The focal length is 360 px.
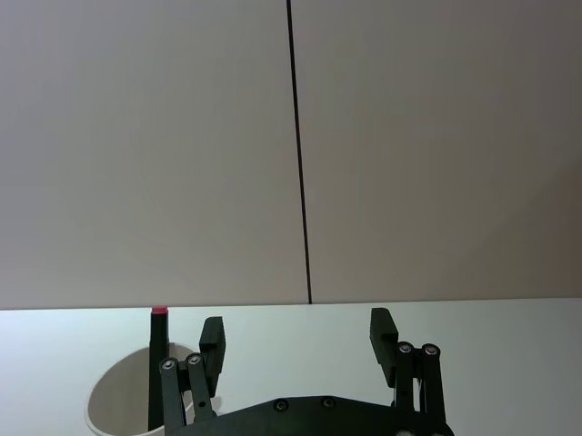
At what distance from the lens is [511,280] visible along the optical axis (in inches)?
19.04

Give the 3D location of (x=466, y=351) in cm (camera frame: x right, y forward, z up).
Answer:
(21.5, 43.2, -16.2)

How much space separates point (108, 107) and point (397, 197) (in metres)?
0.366

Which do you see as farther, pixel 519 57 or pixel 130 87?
pixel 130 87

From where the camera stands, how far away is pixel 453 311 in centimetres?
49.1

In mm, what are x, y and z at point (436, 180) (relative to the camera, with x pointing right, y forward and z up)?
(178, 430, 46)

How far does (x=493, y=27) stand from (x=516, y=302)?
356mm

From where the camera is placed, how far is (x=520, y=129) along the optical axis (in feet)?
1.302

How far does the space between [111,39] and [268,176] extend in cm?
23.1

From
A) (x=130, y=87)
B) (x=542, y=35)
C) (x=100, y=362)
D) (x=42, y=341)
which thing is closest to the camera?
(x=542, y=35)

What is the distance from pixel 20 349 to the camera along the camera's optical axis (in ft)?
1.623

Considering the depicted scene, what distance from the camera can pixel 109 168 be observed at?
0.458 m

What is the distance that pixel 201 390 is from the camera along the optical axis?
0.140 metres

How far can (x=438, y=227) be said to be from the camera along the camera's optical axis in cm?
45.7

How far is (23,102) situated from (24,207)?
0.148m

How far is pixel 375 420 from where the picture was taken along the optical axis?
0.107 meters

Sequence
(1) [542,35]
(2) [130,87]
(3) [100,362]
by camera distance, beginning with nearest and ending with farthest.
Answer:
(1) [542,35]
(2) [130,87]
(3) [100,362]

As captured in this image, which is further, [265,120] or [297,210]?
[297,210]

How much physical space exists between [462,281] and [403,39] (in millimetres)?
321

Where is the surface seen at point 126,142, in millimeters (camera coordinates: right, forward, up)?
(-201, 441, 94)

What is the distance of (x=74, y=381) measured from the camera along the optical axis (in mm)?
440

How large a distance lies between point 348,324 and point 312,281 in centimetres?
7.7
